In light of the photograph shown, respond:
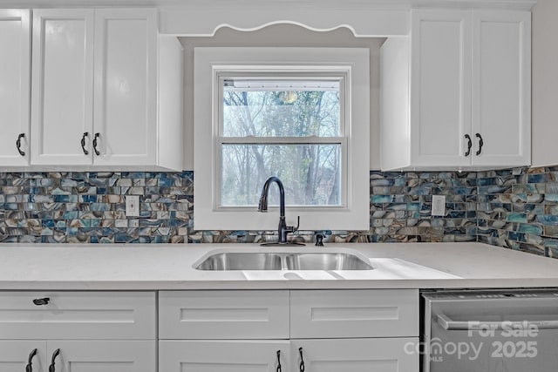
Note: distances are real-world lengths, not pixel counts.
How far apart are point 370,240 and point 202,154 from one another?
3.51 ft

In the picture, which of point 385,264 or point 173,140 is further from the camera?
point 173,140

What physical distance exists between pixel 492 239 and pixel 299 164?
1.14 meters

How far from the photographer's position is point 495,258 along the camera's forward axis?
64.8 inches

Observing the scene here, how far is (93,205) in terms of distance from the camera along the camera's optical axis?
204 centimetres

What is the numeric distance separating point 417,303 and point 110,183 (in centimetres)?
167

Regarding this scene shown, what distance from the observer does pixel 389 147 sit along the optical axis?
76.5 inches

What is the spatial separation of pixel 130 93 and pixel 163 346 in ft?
3.60

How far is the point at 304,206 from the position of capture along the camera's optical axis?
2111mm

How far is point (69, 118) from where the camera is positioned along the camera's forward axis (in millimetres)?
1665

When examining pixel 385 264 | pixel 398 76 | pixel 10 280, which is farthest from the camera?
pixel 398 76

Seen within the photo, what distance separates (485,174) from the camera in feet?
6.69

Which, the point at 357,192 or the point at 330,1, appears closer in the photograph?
the point at 330,1

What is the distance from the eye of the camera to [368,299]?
1.30m

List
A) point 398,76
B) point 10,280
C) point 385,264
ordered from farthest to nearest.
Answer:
point 398,76, point 385,264, point 10,280

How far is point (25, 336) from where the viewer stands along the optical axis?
4.19 feet

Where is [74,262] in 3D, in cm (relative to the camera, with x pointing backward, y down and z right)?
(-155, 33, -87)

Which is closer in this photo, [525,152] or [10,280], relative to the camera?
[10,280]

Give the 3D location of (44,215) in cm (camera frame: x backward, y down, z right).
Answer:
(-204, 17, -131)

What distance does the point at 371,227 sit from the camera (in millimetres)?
2080

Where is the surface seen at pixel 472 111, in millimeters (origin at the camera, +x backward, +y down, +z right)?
(-1689, -343, 897)

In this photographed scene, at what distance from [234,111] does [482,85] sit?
1293mm

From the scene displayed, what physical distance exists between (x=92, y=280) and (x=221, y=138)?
3.58ft
